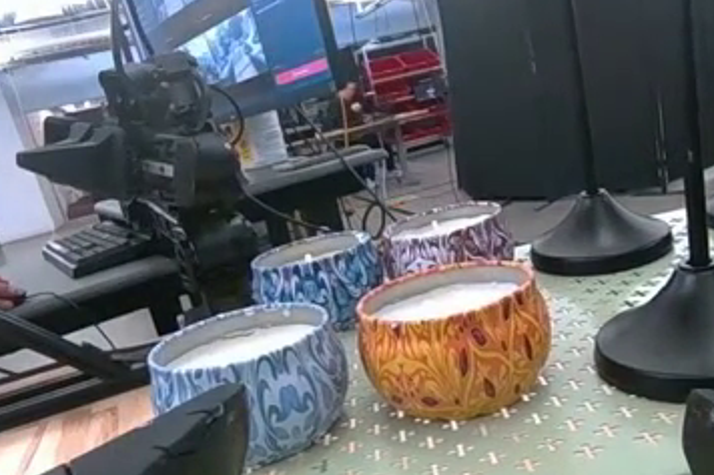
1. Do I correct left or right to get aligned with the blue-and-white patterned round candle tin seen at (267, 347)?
left
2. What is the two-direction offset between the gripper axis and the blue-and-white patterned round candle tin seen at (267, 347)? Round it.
6 centimetres left, then 3 centimetres down
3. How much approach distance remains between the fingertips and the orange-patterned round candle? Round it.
7 centimetres
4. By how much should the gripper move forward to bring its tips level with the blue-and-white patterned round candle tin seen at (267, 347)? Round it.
9 centimetres
